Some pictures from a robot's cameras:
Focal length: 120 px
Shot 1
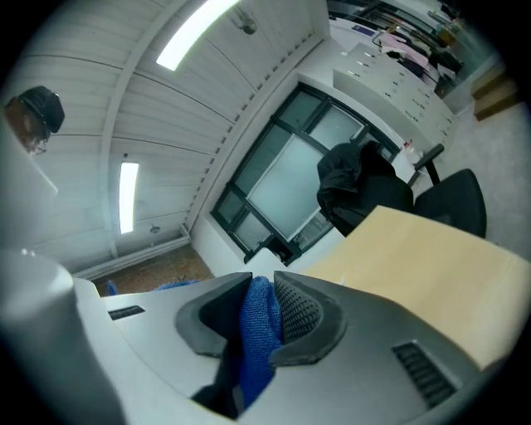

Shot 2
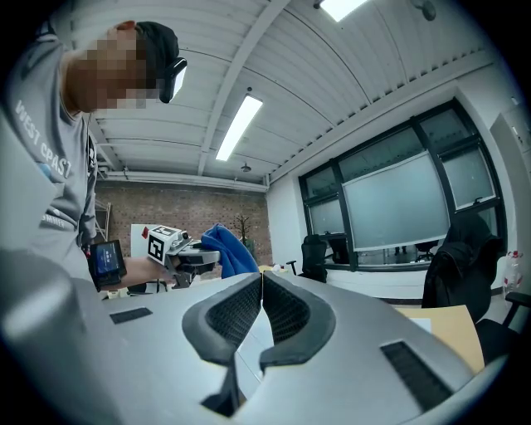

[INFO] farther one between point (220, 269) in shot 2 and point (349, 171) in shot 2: point (220, 269) in shot 2
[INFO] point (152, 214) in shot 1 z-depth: 208 centimeters
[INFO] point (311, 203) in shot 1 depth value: 226 centimeters
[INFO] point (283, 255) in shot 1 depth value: 261 centimeters
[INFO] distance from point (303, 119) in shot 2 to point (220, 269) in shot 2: 350 centimeters
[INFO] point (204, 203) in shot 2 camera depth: 289 centimeters
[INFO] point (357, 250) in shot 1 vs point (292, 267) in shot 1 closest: point (357, 250) in shot 1
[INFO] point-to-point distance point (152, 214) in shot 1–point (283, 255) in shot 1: 287 centimeters
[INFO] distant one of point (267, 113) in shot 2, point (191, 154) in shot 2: point (191, 154) in shot 2
